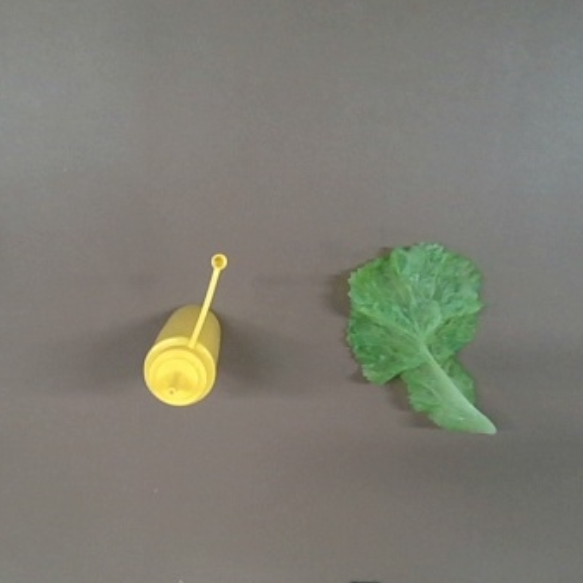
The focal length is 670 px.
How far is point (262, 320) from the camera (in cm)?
57.0
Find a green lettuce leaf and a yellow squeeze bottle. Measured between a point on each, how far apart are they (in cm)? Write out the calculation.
Green lettuce leaf: pixel (415, 300), depth ≈ 54.1 cm
Yellow squeeze bottle: pixel (183, 360), depth ≈ 42.6 cm
Offset across the image ≈ 19.1 cm
Depth offset = 54.1 − 42.6 = 11.5 cm
Straight-line distance = √(offset across the image² + depth offset²) = √(19.1² + 11.5²) = 22.3 cm
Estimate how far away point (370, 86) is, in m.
0.52
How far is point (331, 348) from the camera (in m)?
0.57
